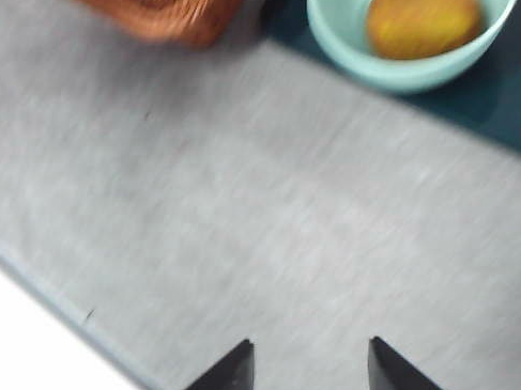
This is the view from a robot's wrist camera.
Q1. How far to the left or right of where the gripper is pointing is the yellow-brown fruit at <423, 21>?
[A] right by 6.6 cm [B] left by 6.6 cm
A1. [A]

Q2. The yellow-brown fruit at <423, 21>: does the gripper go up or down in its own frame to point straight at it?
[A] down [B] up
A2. [B]

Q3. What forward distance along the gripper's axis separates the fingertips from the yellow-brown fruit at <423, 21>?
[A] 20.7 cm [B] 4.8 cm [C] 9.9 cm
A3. [A]

